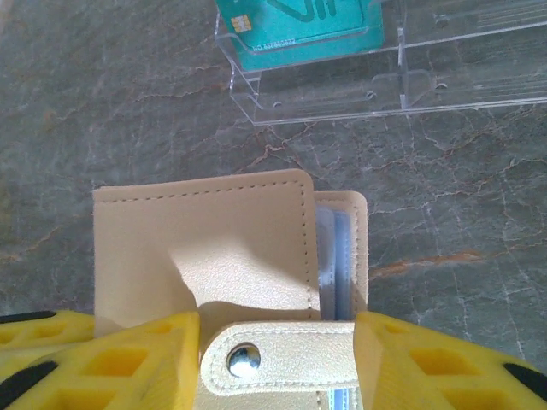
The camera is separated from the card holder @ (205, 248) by 9 cm.
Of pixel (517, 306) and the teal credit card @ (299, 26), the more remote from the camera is the teal credit card @ (299, 26).
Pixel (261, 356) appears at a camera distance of 9 cm.
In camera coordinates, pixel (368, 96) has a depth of 20 cm.
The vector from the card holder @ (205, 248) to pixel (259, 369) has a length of 3 cm.
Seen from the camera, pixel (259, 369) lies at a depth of 9 cm.
